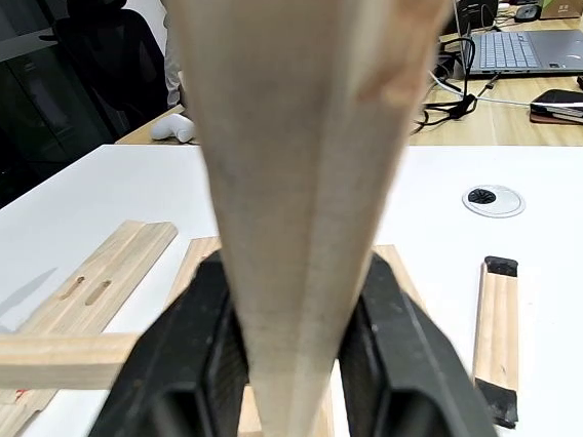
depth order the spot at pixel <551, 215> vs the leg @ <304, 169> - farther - the spot at pixel <551, 215>
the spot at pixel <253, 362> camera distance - 70 mm
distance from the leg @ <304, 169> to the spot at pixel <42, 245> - 500 mm
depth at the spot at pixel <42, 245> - 416 mm
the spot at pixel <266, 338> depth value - 64 mm
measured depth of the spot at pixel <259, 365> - 71 mm
